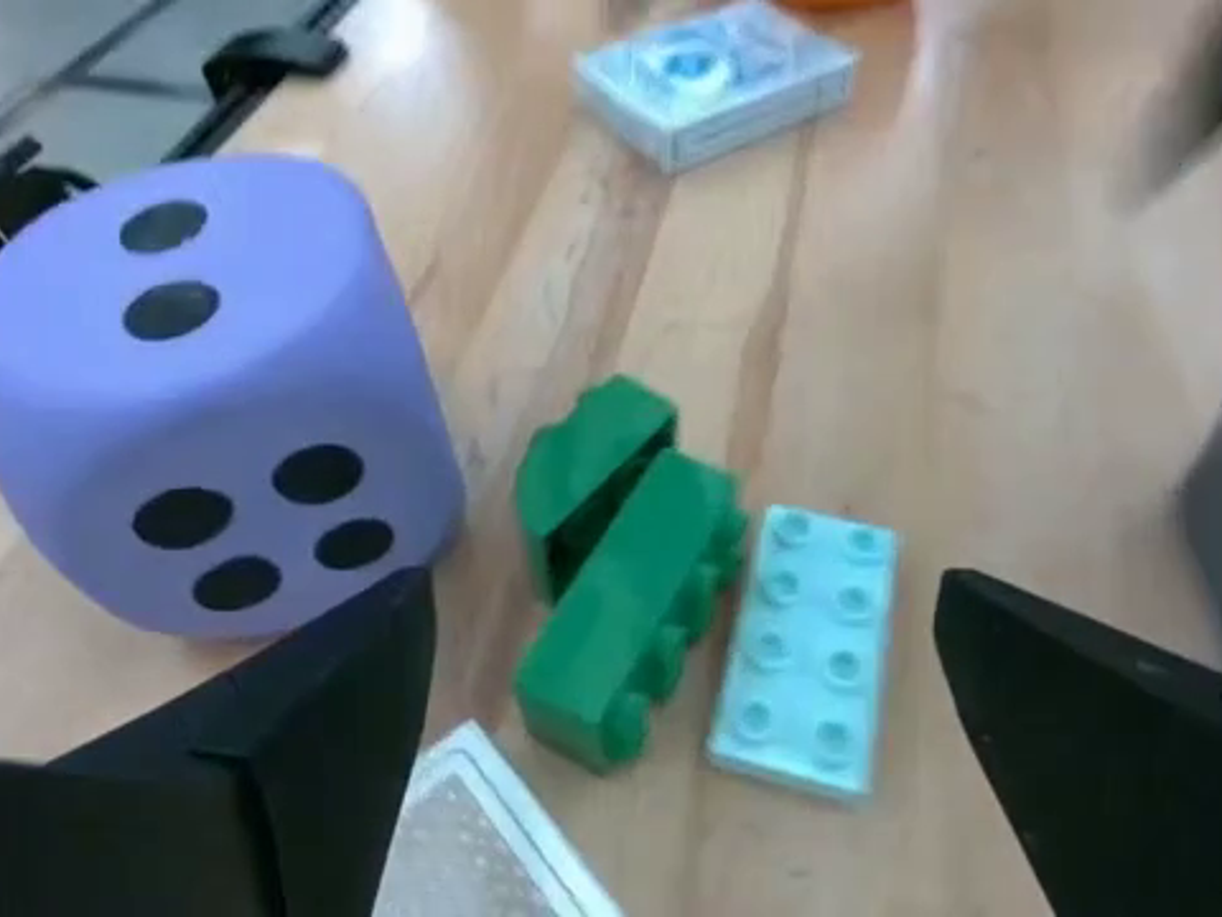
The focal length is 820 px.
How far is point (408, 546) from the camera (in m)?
0.191
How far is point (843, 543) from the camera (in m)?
0.195
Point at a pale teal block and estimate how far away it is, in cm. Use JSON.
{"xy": [805, 648], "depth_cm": 18.1}
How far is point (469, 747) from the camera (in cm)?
16.1
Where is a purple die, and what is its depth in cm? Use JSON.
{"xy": [210, 383], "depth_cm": 14.1}
